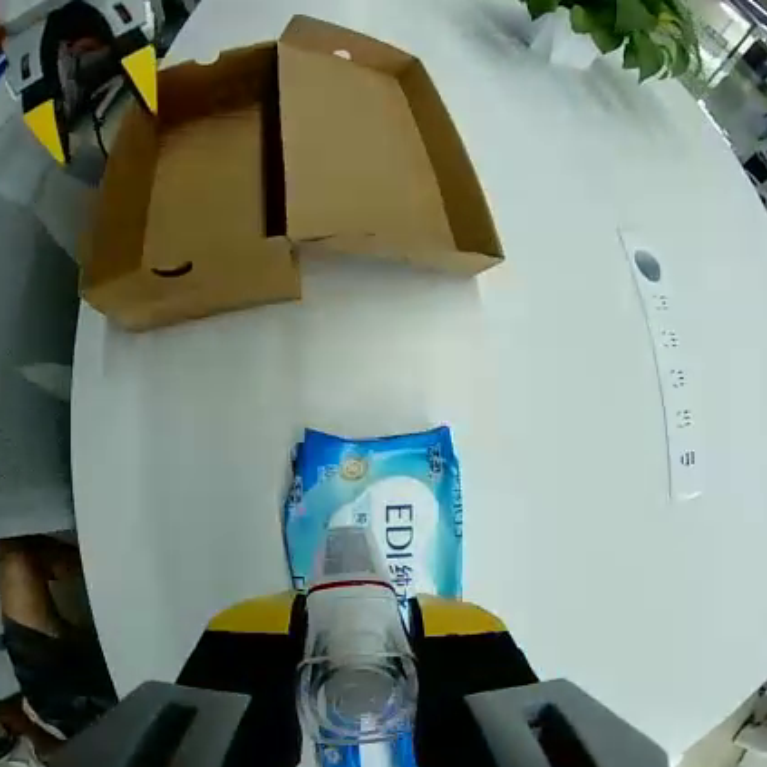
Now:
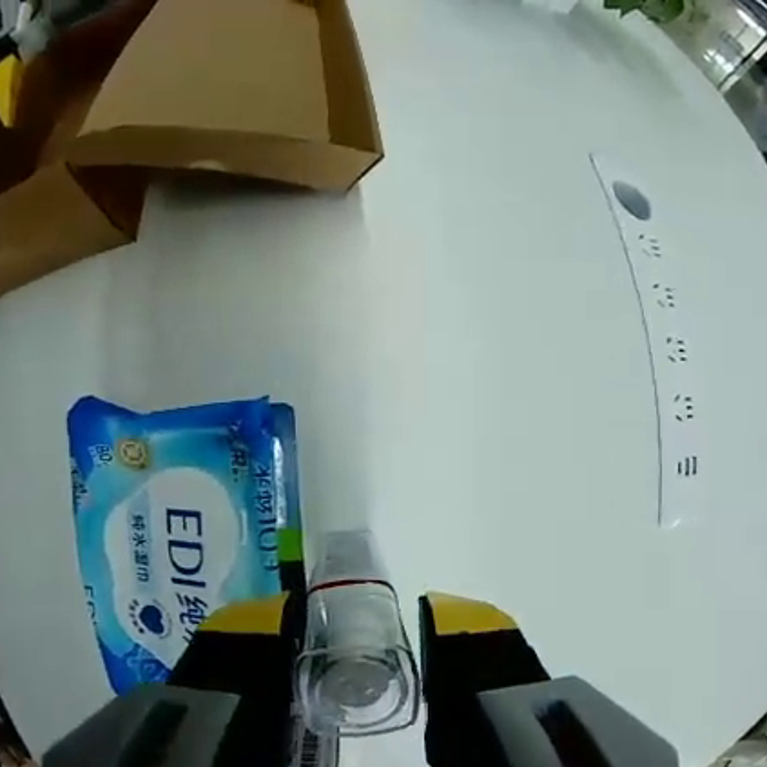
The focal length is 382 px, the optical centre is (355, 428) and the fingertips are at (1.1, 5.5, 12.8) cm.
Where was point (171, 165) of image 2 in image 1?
[366, 255]
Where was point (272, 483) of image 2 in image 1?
[460, 481]
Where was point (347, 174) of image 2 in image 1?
[476, 270]
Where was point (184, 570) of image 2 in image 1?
[396, 547]
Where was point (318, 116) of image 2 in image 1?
[438, 210]
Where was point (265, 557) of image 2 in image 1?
[456, 529]
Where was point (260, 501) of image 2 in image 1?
[456, 492]
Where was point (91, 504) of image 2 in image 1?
[308, 510]
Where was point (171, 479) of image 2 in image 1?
[388, 485]
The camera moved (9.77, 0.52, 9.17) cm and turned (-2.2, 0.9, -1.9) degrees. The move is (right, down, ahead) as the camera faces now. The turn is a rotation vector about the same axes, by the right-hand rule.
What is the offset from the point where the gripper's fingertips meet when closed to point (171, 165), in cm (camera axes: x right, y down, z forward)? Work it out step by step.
Match in image 1: (366, 255)
Lens distortion: too large to triangulate
Estimated depth ≈ 13.9 cm
Right of the camera ≈ -9.0 cm
Down from the camera ≈ -12.9 cm
Offset = (right, down, depth) − fingertips = (-9.0, -12.9, 13.9) − (1.1, 5.5, 12.8) = (-10.1, -18.4, 1.1) cm
Between the fingers? no
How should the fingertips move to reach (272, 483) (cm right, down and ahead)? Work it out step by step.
Match in image 1: (460, 481)
Lens distortion: small
Corrected for the turn = (460, 481) rotated by (2.2, -0.9, 1.9) degrees = (452, 469)
Disparity in x = 452 − 272 = 180 px
Pixels from centre = 452 − 355 = 97 px
Depth = (focal length × move right − pixels from centre × move ahead) ÷ disparity = (382 × 9.77 − 97 × 9.17) ÷ 180 = (3732.14 − 889.49) ÷ 180 = 2842.65 ÷ 180 = 15.8 cm
Right of the camera = (x − centre x) × depth ÷ focal length = (272 − 355) × 15.8 ÷ 382 = -3.4 cm
Down from the camera = (y − centre y) × depth ÷ focal length = (483 − 428) × 15.8 ÷ 382 = 2.3 cm
Offset = (right, down, depth) − fingertips = (-3.4, 2.3, 15.8) − (1.1, 5.5, 12.8) = (-4.5, -3.2, 3.0) cm
Between the fingers? no
